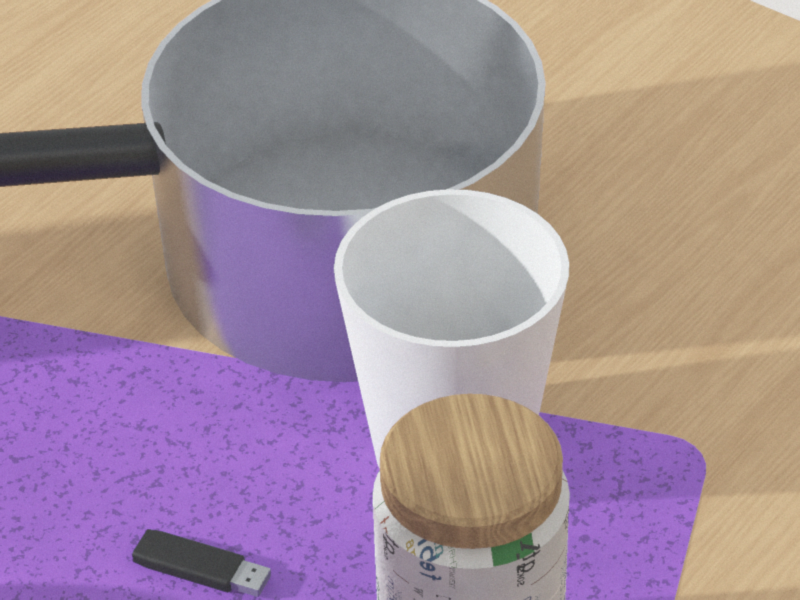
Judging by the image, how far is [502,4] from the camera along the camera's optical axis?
1.248 m

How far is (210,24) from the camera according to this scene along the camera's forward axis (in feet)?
3.596

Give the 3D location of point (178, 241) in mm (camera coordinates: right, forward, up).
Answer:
(-93, 1048, 25)

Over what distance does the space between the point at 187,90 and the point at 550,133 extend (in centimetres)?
18.0

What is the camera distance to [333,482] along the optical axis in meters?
1.010

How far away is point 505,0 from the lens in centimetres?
125.1

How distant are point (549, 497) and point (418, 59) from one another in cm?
34.4

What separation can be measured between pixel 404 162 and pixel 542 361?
222 mm

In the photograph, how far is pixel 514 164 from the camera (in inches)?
40.06

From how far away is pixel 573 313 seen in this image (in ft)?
3.547

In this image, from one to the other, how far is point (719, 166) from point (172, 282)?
0.262 metres

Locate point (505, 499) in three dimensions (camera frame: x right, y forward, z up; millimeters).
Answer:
(35, 835, -67)

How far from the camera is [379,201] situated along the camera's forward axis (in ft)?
3.713

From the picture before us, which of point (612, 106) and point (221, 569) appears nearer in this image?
point (221, 569)

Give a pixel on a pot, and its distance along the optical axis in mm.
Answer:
(304, 144), 1163 mm

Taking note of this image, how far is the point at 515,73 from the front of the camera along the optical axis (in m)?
1.087

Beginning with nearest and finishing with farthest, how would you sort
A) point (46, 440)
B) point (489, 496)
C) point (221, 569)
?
point (489, 496), point (221, 569), point (46, 440)

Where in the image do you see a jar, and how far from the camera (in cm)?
(471, 504), 83.4 cm

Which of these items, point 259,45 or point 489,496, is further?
point 259,45
